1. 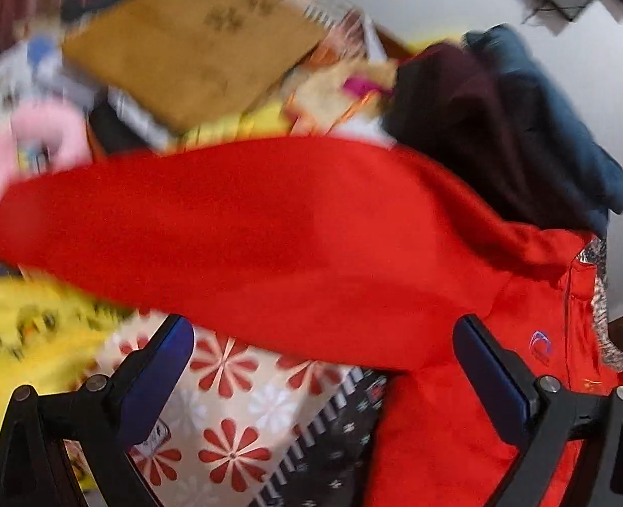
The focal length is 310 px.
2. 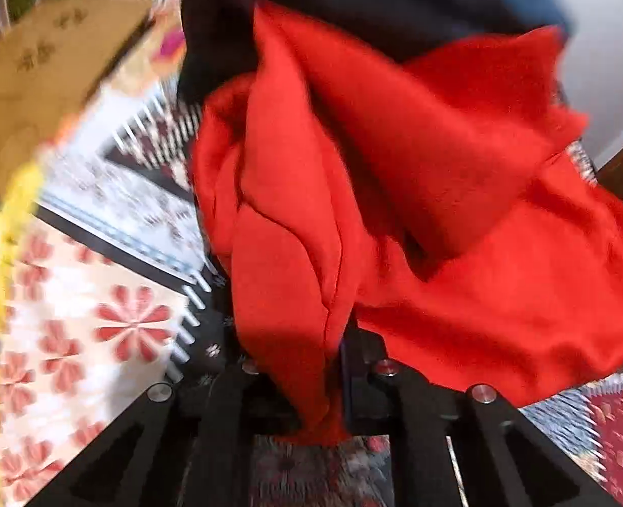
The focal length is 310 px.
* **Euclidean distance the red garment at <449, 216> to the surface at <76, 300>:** 19 cm
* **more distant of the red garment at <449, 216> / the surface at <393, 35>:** The surface at <393, 35>
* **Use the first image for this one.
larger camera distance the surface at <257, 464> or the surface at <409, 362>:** The surface at <409, 362>
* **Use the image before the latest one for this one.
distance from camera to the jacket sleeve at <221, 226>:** 20 cm
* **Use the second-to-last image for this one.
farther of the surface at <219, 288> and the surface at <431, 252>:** The surface at <431, 252>
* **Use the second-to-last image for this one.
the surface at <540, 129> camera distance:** 21 cm
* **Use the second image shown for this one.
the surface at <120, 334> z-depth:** 13 cm
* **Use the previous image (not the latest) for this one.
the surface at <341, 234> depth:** 21 cm
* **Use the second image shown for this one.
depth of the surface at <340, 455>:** 13 cm
